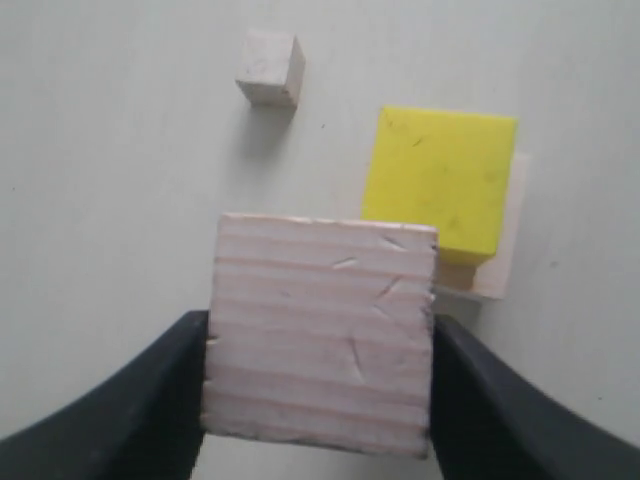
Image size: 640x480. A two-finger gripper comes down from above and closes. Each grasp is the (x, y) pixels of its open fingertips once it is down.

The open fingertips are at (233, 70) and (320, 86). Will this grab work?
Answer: Yes

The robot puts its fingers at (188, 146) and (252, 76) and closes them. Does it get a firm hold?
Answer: No

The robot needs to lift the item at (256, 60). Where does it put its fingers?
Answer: [[245, 113], [308, 41]]

